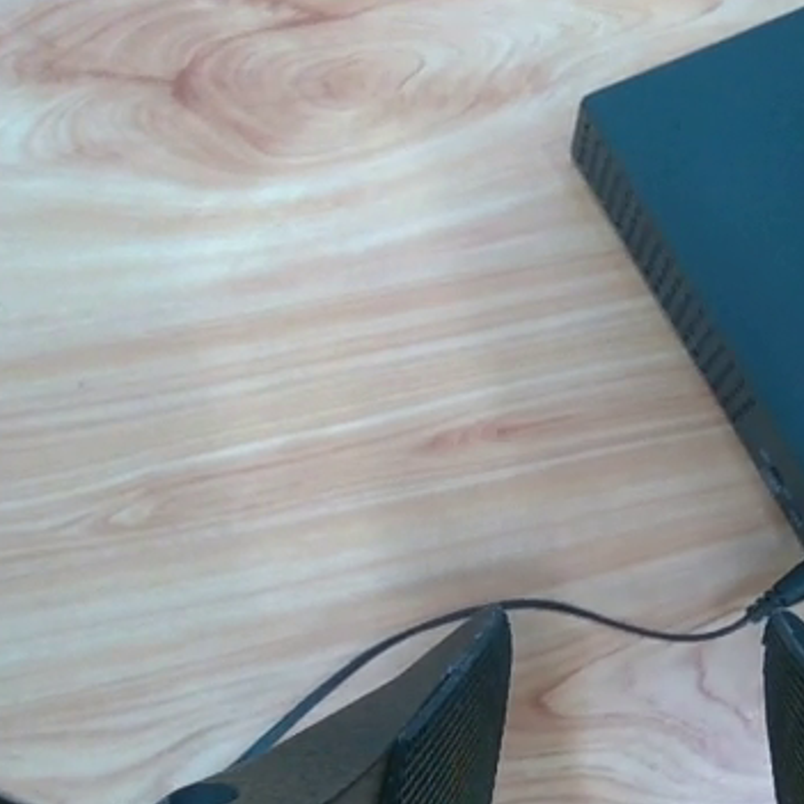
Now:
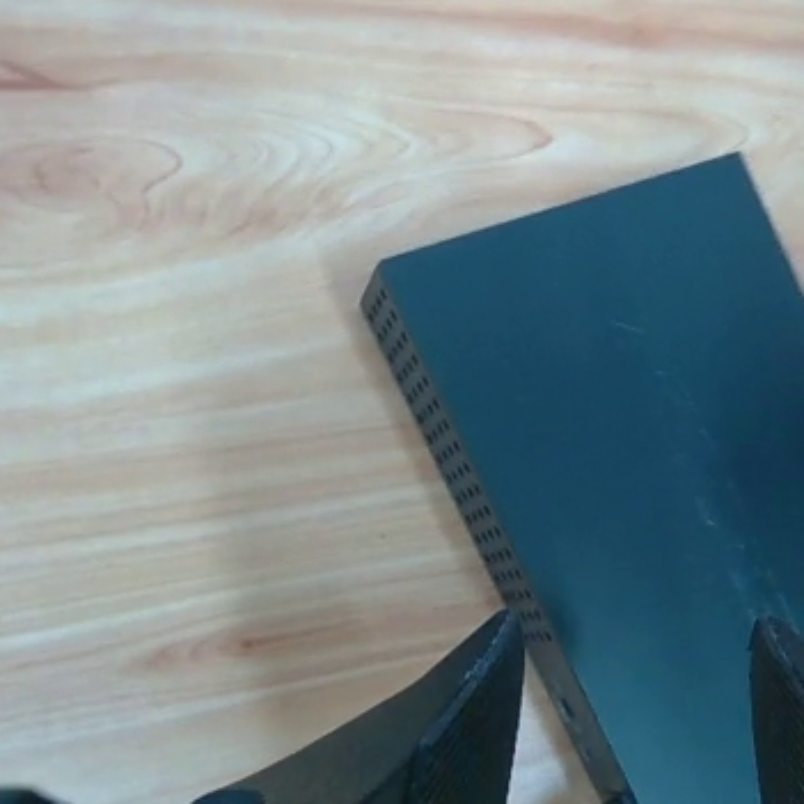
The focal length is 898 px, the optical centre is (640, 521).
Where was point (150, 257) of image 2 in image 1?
[407, 135]
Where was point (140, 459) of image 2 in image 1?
[413, 289]
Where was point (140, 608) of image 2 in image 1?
[422, 403]
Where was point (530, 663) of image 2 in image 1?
[742, 446]
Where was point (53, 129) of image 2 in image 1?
[333, 49]
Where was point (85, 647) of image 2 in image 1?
[384, 434]
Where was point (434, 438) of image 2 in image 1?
[641, 253]
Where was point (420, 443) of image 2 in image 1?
[629, 264]
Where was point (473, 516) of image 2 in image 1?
[680, 313]
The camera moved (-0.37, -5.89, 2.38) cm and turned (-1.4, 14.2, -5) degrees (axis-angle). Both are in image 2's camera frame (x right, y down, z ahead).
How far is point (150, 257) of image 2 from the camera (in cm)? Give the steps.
In image 1: (407, 135)
Lens distortion: small
Corrected for the turn = (407, 135) rotated by (1.4, -14.2, 5) degrees = (185, 37)
Parallax in y = 37 - 257 = -220 px
Pixels from centre = 37 - 521 = -484 px
Depth = (focal length · move down - pixels from centre · move ahead) / parallax = (898 · (-5.89) - (-484) · 2.38) / (-220) = (-5289.22 - (-1151.92)) / (-220) = -4137.3 / (-220) = 18.8 cm
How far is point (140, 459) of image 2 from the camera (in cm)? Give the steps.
In image 1: (413, 289)
Lens distortion: small
Corrected for the turn = (413, 289) rotated by (1.4, -14.2, 5) degrees = (178, 210)
Parallax in y = 210 - 459 = -249 px
Pixels from centre = 210 - 521 = -311 px
Depth = (focal length · move down - pixels from centre · move ahead) / parallax = (898 · (-5.89) - (-311) · 2.38) / (-249) = (-5289.22 - (-740.18)) / (-249) = -4549.04 / (-249) = 18.3 cm
